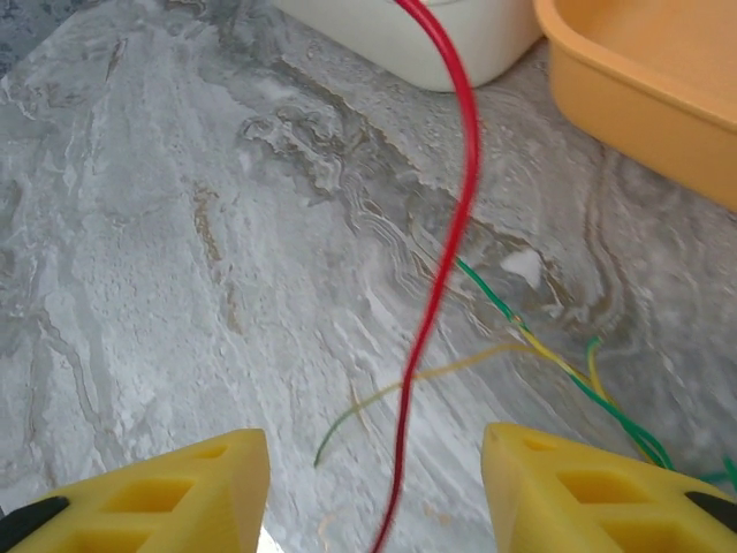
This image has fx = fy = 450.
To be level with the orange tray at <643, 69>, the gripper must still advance 125 mm.
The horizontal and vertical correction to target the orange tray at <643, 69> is 108 mm to the right and 71 mm up.
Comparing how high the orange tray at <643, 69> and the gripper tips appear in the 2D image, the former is higher.
